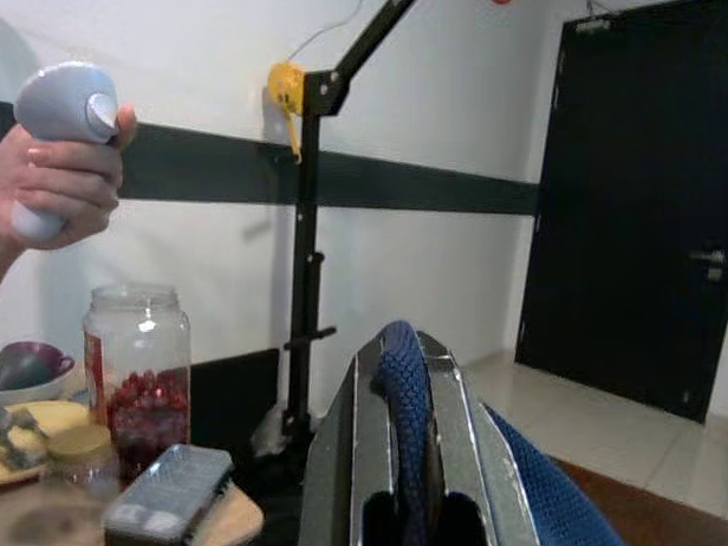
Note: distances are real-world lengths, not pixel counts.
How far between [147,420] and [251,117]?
910 mm

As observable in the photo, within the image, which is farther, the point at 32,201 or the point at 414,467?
the point at 32,201

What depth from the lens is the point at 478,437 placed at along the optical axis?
0.073 meters

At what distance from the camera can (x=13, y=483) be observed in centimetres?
43.2

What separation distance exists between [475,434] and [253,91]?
4.112 feet

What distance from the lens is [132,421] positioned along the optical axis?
0.457 meters

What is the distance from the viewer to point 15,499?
16.29 inches

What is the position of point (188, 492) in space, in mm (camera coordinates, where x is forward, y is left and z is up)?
(400, 146, -182)

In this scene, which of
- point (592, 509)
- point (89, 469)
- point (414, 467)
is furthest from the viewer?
point (89, 469)

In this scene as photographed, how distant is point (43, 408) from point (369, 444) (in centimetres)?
54.4

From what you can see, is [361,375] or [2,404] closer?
[361,375]

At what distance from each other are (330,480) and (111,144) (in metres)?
0.326

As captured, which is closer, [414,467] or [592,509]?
[414,467]

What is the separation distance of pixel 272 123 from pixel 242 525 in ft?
3.436

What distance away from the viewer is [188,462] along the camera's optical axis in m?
0.440

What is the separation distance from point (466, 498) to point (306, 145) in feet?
2.827

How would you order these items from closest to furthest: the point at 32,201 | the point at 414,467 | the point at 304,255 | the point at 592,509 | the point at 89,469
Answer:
the point at 414,467, the point at 592,509, the point at 32,201, the point at 89,469, the point at 304,255

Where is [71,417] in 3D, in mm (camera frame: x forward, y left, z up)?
(485, 295, -146)

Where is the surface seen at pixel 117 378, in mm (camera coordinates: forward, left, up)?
(460, 236, -101)

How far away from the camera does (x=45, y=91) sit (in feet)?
0.938

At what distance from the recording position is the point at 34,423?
1.528 ft

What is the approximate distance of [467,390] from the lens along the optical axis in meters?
0.083

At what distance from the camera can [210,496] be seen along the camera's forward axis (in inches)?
16.10
